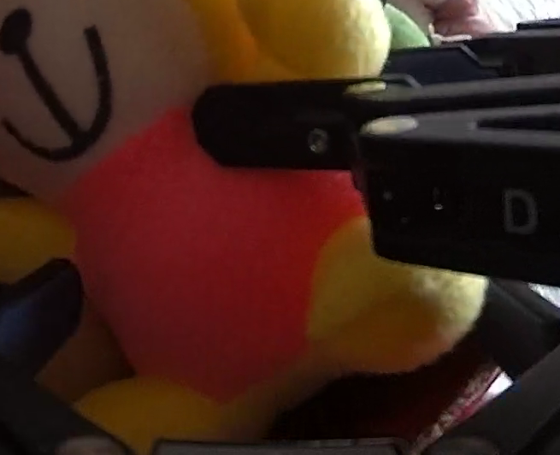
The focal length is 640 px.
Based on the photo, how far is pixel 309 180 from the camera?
0.13 m

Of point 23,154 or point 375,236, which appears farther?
point 23,154

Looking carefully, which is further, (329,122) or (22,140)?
(22,140)

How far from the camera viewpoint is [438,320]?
0.387 feet

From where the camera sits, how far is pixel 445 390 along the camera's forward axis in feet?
0.47

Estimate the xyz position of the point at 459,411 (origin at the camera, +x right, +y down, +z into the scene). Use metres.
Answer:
(0.041, 0.044, 0.139)

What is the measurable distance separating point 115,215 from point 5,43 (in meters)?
0.05

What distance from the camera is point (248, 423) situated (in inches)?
5.72

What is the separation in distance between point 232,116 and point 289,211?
0.076 ft

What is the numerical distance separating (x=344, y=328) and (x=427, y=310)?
0.058ft

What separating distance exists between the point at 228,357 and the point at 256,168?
0.142ft

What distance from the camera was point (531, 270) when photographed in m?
0.07

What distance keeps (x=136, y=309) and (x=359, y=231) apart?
0.181 feet

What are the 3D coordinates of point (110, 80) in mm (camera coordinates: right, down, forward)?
(-38, -32, 135)

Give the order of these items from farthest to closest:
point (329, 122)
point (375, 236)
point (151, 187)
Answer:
1. point (151, 187)
2. point (329, 122)
3. point (375, 236)

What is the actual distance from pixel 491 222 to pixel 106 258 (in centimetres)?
9.8

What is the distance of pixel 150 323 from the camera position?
14.5 cm

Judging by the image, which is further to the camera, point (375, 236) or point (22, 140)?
point (22, 140)

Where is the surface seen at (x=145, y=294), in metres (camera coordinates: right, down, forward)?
(-0.031, 0.016, 0.144)

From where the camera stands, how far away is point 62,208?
0.15 m

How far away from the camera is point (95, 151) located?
14.2cm

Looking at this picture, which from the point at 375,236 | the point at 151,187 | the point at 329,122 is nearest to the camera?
the point at 375,236

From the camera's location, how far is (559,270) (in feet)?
0.24
